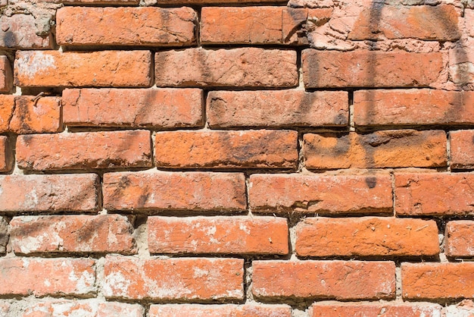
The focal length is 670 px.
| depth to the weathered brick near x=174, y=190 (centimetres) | 112.9 |
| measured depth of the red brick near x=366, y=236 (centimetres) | 111.6 |
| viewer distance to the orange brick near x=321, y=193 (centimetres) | 112.2 |
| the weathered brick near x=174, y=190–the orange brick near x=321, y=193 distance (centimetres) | 24.8 |
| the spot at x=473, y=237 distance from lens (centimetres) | 111.7 |
